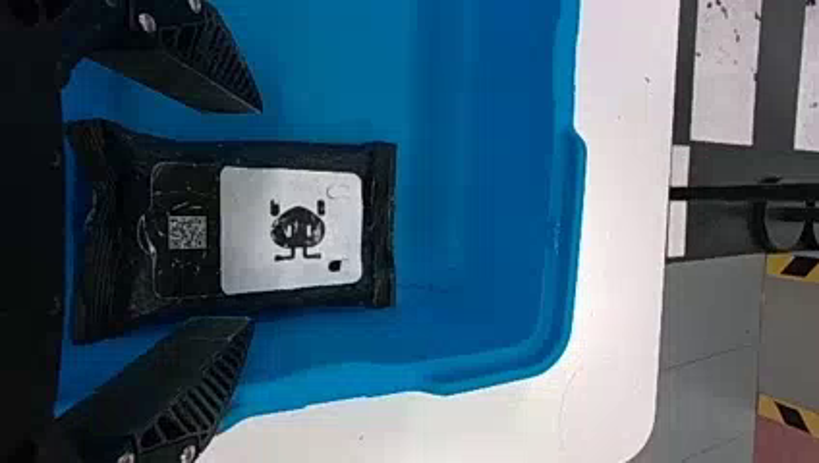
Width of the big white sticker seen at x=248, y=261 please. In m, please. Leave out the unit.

0.064

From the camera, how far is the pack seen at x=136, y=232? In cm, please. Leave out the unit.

16.7

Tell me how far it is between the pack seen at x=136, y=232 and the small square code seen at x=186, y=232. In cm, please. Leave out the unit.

1.8

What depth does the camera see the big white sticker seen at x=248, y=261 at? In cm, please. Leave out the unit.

18.4

